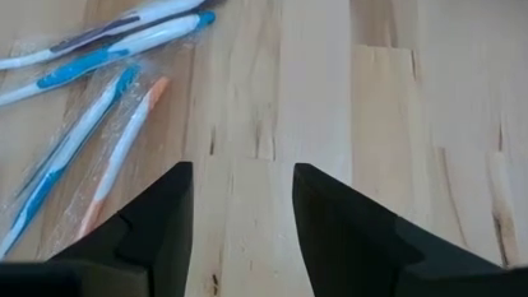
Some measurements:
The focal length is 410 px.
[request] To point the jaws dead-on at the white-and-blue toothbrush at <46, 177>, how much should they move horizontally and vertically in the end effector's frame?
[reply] 101 mm left / 65 mm down
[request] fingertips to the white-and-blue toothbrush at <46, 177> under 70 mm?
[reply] No
